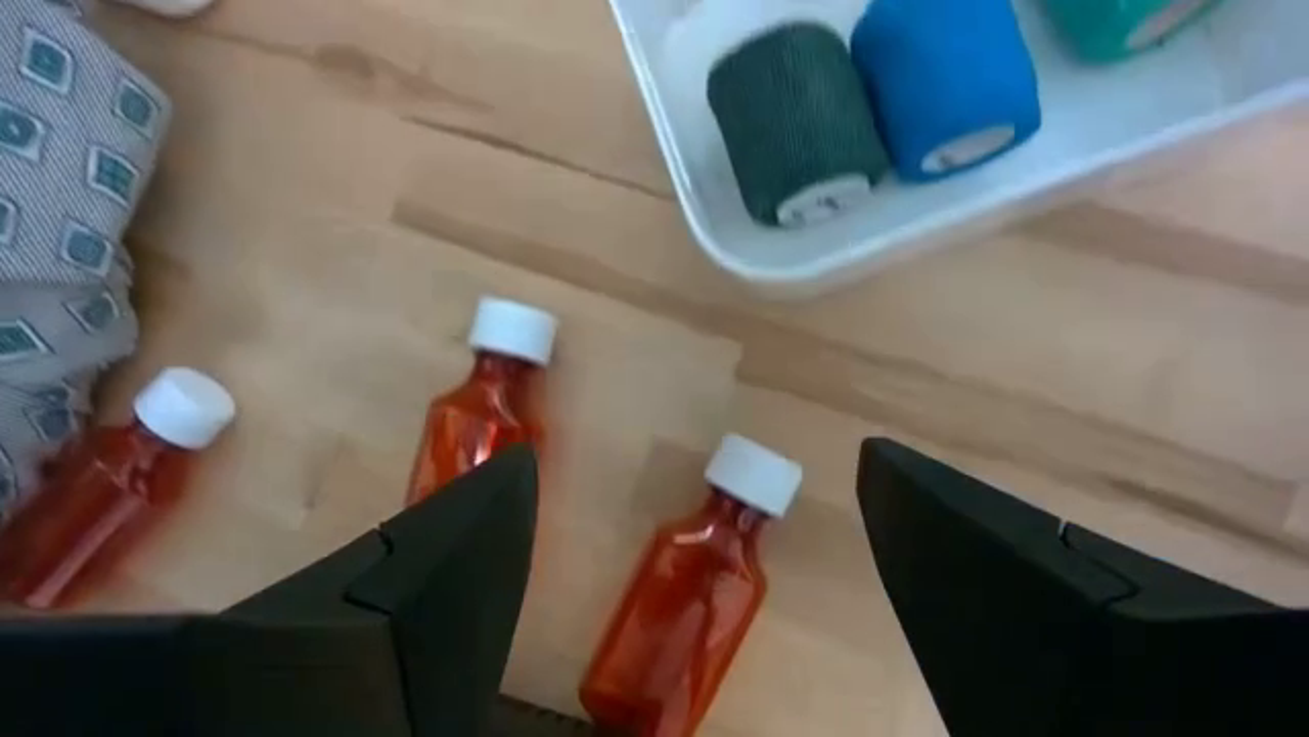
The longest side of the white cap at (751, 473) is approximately 3.1cm.
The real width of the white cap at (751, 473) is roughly 2.0cm.
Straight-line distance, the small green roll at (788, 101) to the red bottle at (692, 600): 16.5cm.
